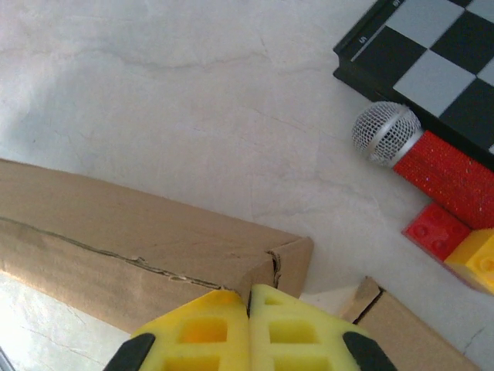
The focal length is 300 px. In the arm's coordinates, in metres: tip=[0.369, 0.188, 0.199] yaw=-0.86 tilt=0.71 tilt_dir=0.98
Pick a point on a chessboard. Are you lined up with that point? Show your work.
Chessboard: pixel (421, 54)
Spot straight below the gripper: (295, 270)
Gap right in the picture ~ 0.109 m
Gap up in the picture ~ 0.163 m
Picture right, in the arm's axes = (cos(yaw), sin(yaw)) = (cos(-0.86), sin(-0.86)) = (0.652, -0.758)
Picture up, in the arm's axes = (-sin(yaw), cos(yaw)) = (0.758, 0.652)
Move = gap right * picture right + gap up * picture up = 0.109 * (0.652, -0.758) + 0.163 * (0.758, 0.652) = (0.195, 0.024) m
Goal = tip + move = (0.369, 0.188) + (0.195, 0.024) = (0.564, 0.212) m
Distance to move = sqrt(0.195**2 + 0.024**2) = 0.196 m
Lined up (within 0.02 m)? 0.196 >= 0.02, so no
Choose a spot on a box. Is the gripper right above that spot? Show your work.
Box: pixel (414, 347)
Spot straight below the gripper: (295, 270)
Gap right in the picture ~ 0.077 m
Gap up in the picture ~ -0.045 m
Picture right, in the arm's axes = (cos(yaw), sin(yaw)) = (cos(-0.86), sin(-0.86)) = (0.652, -0.758)
Picture up, in the arm's axes = (-sin(yaw), cos(yaw)) = (0.758, 0.652)
Move = gap right * picture right + gap up * picture up = 0.077 * (0.652, -0.758) + (-0.045) * (0.758, 0.652) = (0.016, -0.088) m
Goal = tip + move = (0.369, 0.188) + (0.016, -0.088) = (0.385, 0.100) m
Distance to move = sqrt(0.016**2 + (-0.088)**2) = 0.089 m
Lined up (within 0.02 m)? 0.089 >= 0.02, so no
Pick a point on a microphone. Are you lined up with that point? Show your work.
Microphone: pixel (388, 134)
Spot straight below the gripper: (295, 270)
Gap right in the picture ~ 0.077 m
Gap up in the picture ~ 0.099 m
Picture right, in the arm's axes = (cos(yaw), sin(yaw)) = (cos(-0.86), sin(-0.86)) = (0.652, -0.758)
Picture up, in the arm's axes = (-sin(yaw), cos(yaw)) = (0.758, 0.652)
Move = gap right * picture right + gap up * picture up = 0.077 * (0.652, -0.758) + 0.099 * (0.758, 0.652) = (0.125, 0.006) m
Goal = tip + move = (0.369, 0.188) + (0.125, 0.006) = (0.494, 0.194) m
Distance to move = sqrt(0.125**2 + 0.006**2) = 0.125 m
Lined up (within 0.02 m)? 0.125 >= 0.02, so no
